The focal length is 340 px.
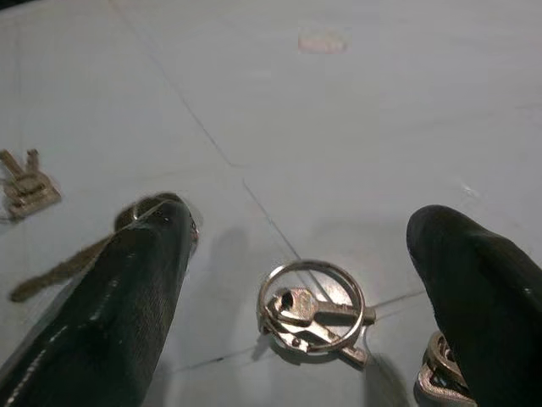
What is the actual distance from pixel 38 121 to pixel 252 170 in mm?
142

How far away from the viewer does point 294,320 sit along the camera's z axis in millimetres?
125

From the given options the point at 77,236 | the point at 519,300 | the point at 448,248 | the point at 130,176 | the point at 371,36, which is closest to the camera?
the point at 519,300

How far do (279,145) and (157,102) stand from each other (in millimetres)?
97

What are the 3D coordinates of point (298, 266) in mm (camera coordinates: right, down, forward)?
(12, 27, 142)

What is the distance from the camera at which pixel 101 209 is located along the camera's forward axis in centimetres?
15.9

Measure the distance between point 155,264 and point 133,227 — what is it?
12mm

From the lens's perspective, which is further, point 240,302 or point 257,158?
point 257,158

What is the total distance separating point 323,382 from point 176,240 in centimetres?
7.1

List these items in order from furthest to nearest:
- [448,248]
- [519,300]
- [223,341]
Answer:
1. [223,341]
2. [448,248]
3. [519,300]

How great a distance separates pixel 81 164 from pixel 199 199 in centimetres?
7.0

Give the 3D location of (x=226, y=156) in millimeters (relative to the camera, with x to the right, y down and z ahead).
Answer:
(-25, -26, 194)

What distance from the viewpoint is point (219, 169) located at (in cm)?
18.6

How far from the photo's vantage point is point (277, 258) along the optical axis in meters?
0.145

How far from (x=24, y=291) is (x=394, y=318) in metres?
0.140

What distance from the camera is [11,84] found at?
0.248 metres

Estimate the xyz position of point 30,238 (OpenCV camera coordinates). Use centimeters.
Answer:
(-10.4, 1.6, 14.7)

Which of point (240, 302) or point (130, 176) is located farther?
point (130, 176)

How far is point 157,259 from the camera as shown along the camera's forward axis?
72 millimetres

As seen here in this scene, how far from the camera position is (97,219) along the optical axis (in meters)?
0.155

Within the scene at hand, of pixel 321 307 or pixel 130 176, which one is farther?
pixel 130 176

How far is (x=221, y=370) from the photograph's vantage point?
0.112 meters

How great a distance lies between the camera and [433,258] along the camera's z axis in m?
0.089
